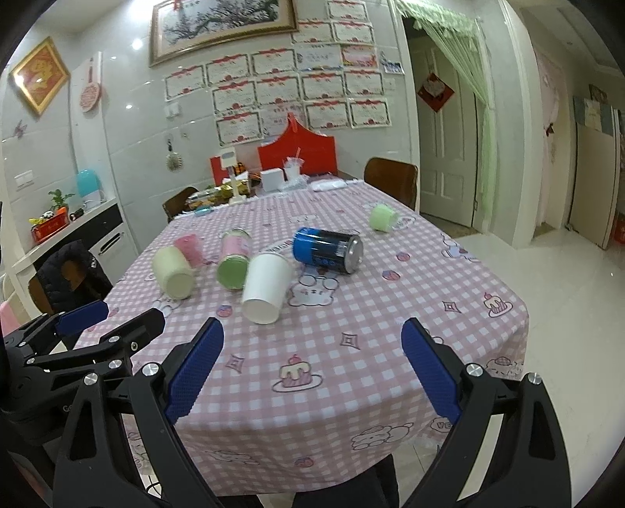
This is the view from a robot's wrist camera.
**Taking horizontal pixel position as a number rising toward the right, does the small green cup at x=383, y=217 score lower than the pink cup at x=187, y=244?**
no

**After turning the image a quarter turn counterclockwise, would the small green cup at x=383, y=217 sit above or below the pink-green canister?**
above

**Sliding the camera sideways to centre the pink cup at x=187, y=244, which way should it move, right or left?**
left

